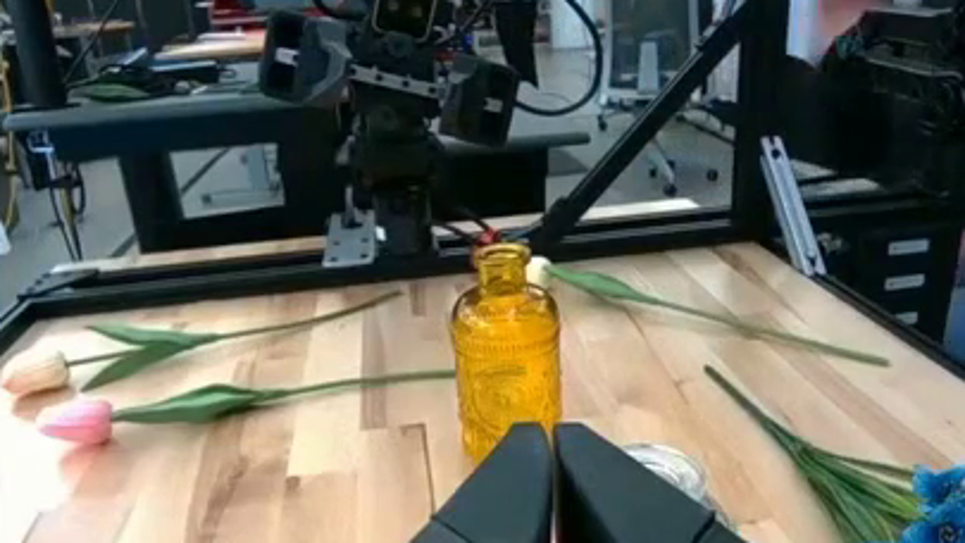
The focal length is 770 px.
finger-to-yellow vase gap	32.5 cm
